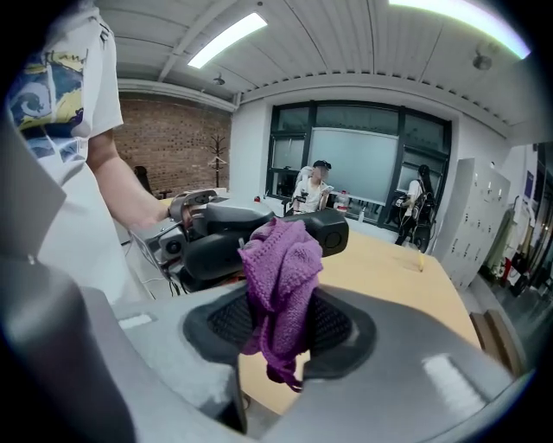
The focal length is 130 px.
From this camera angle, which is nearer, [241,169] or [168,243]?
[168,243]

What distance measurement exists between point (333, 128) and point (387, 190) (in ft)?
4.859

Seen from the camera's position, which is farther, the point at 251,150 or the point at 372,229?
the point at 251,150

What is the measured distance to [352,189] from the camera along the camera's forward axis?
217.3 cm

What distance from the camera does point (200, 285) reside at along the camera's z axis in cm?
12.9

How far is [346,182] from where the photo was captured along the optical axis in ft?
7.243

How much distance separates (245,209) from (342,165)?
2.541 metres

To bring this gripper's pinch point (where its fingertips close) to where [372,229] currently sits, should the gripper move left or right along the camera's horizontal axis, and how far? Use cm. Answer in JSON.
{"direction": "right", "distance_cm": 160.5}

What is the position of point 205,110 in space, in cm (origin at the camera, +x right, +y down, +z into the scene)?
(-164.0, -242.2, 218.4)

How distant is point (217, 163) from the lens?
257.5 cm

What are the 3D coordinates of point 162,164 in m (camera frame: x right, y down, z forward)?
(-2.231, -1.039, 1.900)

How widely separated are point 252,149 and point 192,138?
135.0 centimetres

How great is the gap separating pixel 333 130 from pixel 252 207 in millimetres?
2723

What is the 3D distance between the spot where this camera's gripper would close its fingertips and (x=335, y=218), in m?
0.092

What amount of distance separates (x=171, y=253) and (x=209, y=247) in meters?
0.053

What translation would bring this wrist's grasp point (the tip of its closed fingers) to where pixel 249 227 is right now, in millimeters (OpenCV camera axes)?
(-23, -44, 24)

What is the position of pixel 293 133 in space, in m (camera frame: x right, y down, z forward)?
(0.295, -1.764, 2.414)

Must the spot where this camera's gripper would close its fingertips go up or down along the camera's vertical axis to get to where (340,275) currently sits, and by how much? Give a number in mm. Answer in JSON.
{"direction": "down", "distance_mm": 171}

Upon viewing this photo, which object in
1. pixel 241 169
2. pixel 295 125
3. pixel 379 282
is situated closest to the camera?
pixel 379 282

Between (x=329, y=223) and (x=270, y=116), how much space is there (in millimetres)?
3273

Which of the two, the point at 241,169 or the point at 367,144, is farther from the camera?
the point at 241,169

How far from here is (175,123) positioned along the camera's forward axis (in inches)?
71.37

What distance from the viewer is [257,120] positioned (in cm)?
245.8

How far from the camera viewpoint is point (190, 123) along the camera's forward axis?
2.053m

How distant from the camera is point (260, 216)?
125 mm

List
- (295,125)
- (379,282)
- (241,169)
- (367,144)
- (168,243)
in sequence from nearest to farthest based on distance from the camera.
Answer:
(168,243), (379,282), (367,144), (295,125), (241,169)

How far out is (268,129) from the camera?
8.421 ft
